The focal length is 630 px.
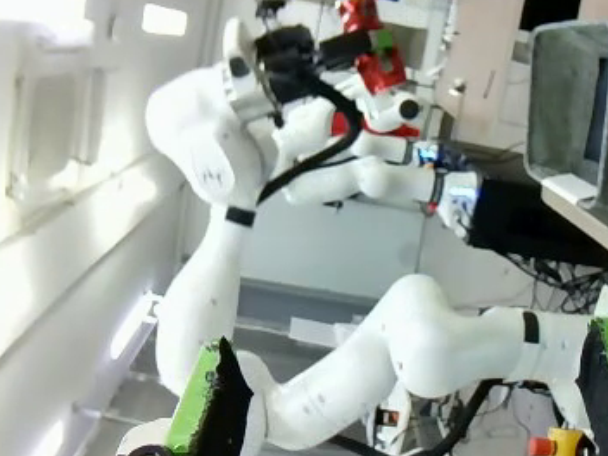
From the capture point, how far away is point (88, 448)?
11.175 ft

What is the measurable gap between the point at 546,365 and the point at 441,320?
161 mm

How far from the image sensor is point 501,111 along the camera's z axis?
181.3 centimetres

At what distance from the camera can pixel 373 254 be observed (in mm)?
4774

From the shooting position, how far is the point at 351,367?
92.0 cm

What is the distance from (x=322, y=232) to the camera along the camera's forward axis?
4.779 metres

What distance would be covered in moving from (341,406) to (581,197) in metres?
0.475

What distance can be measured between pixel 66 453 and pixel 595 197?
135.51 inches

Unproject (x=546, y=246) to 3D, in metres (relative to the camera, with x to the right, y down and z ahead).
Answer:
(0.632, 0.051, 1.565)

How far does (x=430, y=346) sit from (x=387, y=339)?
3.11 inches

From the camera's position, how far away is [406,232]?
185.29 inches

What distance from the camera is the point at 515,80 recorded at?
1770 millimetres

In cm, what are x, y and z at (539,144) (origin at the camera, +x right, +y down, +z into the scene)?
(32.4, -11.5, 82.4)

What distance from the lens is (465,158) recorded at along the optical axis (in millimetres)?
1718

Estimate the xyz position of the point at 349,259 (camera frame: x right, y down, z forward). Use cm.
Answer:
(34.5, 24.5, 480.3)

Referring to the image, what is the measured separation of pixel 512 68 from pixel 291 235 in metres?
3.201

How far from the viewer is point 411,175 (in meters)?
1.844
